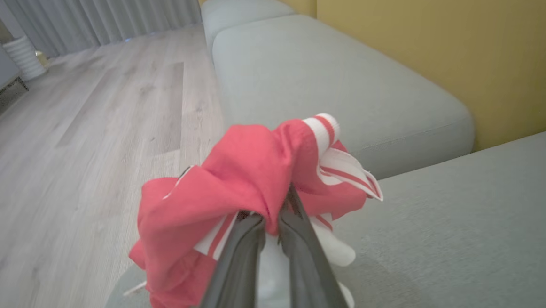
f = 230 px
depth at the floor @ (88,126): 135.9 centimeters
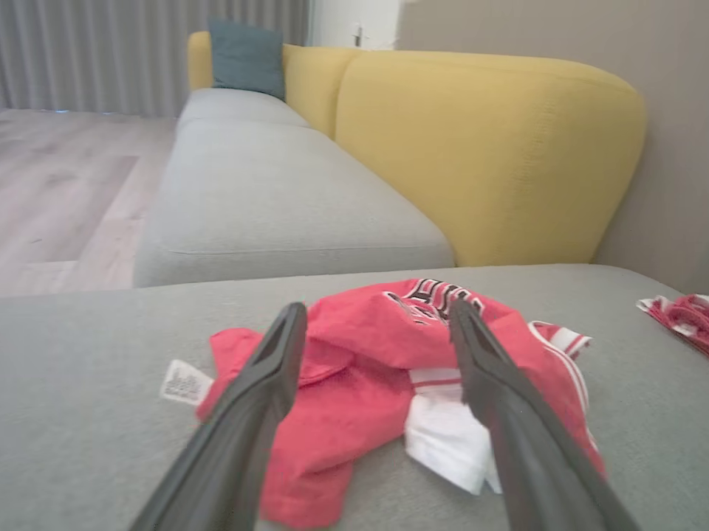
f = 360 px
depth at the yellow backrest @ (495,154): 65.6 centimeters
